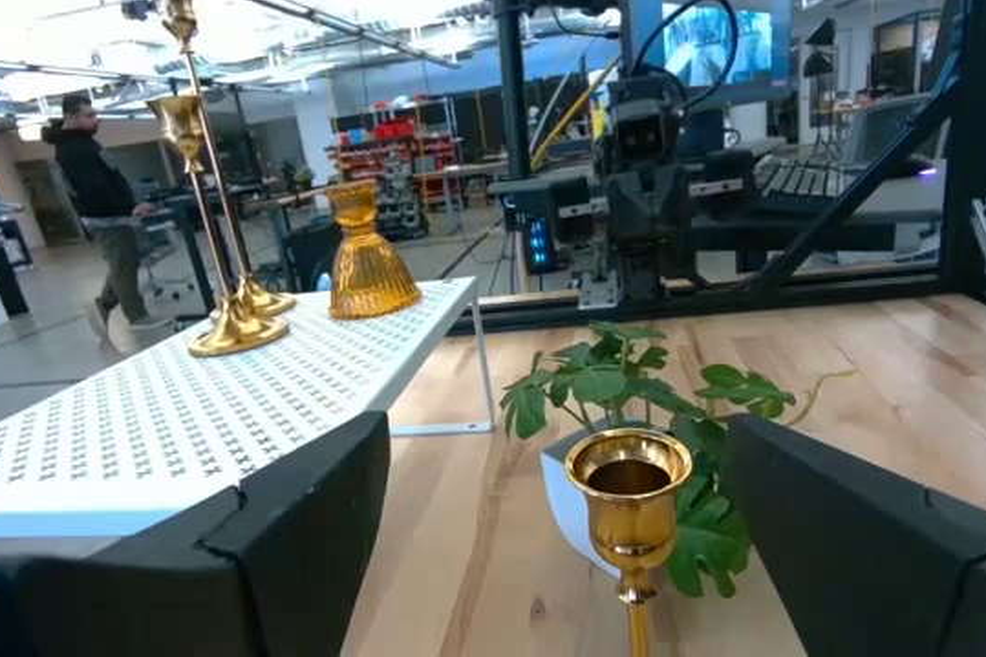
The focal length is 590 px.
Query: Will a move to the left bring the gripper farther from the brass candle stick holder at (242, 330)?
a: Yes
b: No
Result: b
Query: would the gripper's fingertips end up beyond the stemmed holder at (258, 299) after going 0.1 metres forward?
a: No
b: Yes
Result: a
Query: Image-frame direction for moving the stemmed holder at (258, 299) into line with the gripper: left or right?
a: right
b: left
Result: a
